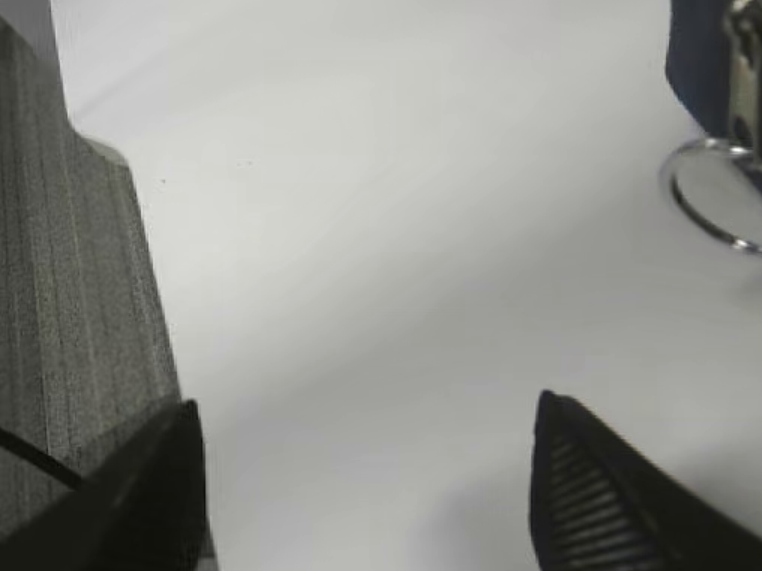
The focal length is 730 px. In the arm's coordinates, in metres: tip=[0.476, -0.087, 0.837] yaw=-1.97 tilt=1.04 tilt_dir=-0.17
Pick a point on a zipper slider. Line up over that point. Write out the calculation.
Zipper slider: at (746, 32)
Going straight down, the gripper lands at: (467, 550)
Gap right in the image: about 0.071 m
Gap up in the image: about 0.051 m
Image right, in the arm's axes = (cos(yaw), sin(yaw)) = (cos(-1.97), sin(-1.97)) = (-0.389, -0.921)
Image up, in the arm's axes = (-sin(yaw), cos(yaw)) = (0.921, -0.389)
Move = gap right * image right + gap up * image up = 0.071 * (-0.389, -0.921) + 0.051 * (0.921, -0.389) = (0.019, -0.085) m
New position = tip + move = (0.476, -0.087) + (0.019, -0.085) = (0.495, -0.172) m
Length of the move = sqrt(0.019^2 + (-0.085)^2) = 0.087 m
Already lined up (within 0.02 m)? 0.087 >= 0.02, so no
